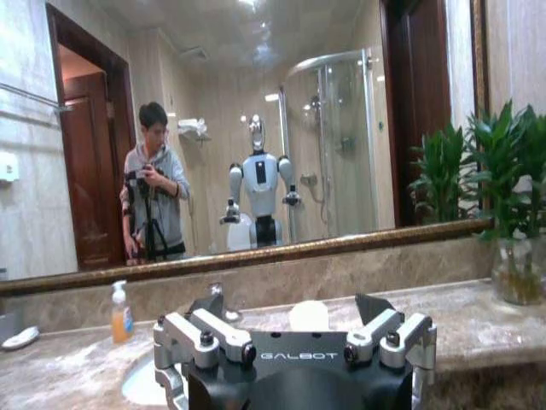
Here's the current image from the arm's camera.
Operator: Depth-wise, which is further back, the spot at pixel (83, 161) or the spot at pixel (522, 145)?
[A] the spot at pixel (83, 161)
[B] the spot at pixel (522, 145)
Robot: A
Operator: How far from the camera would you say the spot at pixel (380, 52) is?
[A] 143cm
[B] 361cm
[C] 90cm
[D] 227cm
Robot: D
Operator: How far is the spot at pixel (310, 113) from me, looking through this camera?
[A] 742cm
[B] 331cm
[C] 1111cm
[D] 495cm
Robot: B
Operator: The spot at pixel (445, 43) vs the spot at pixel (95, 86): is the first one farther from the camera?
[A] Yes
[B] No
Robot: B
